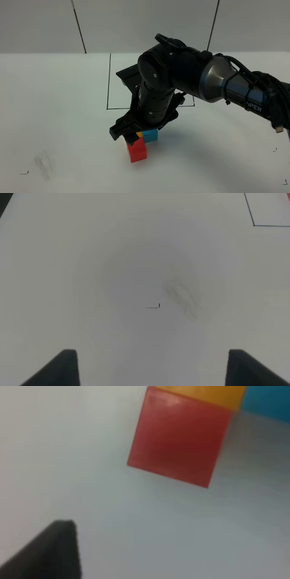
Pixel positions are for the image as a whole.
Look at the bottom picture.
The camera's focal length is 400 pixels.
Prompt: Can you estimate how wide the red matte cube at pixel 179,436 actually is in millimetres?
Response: 40 mm

